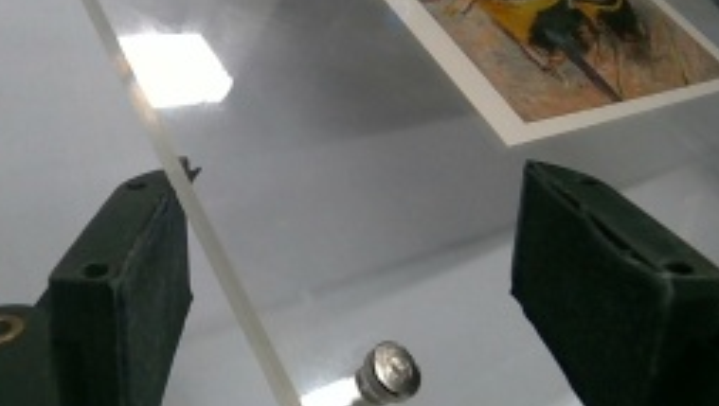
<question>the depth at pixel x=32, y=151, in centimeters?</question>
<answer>15.1 centimeters from the camera.</answer>
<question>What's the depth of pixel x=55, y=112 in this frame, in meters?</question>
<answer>Estimated at 0.161 meters.</answer>
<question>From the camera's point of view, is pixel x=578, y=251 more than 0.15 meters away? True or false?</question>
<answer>false</answer>
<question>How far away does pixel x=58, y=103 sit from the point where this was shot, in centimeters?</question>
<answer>It's about 16.2 centimeters away.</answer>
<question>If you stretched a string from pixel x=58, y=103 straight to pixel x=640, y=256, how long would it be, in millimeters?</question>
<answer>Around 149 millimeters, point to point.</answer>
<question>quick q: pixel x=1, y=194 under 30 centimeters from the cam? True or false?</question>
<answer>true</answer>
